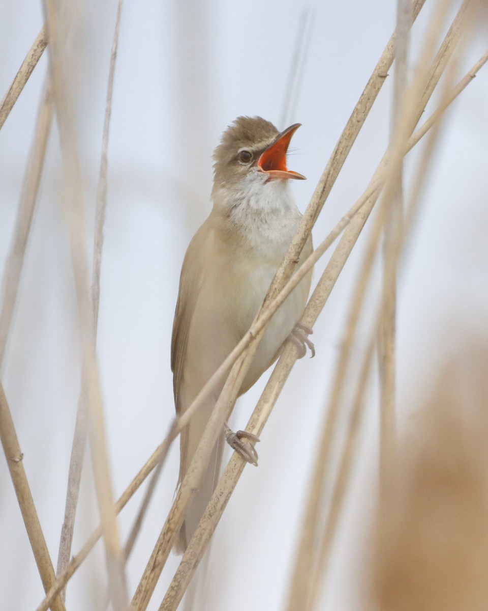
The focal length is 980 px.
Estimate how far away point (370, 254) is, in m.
0.385
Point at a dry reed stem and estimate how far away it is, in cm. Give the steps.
Pixel: (335, 396)
Edge pixels: (292, 606), (450, 33)
Size in pixels = √((450 - 292)² + (606 - 33)²) = 594 px
Real size ≈ 23.0 cm
Depth = focal length × real size / size in pixels = 980 × 23.0 / 594 = 37.9 cm
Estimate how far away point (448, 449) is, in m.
0.492
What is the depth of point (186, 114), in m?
0.436
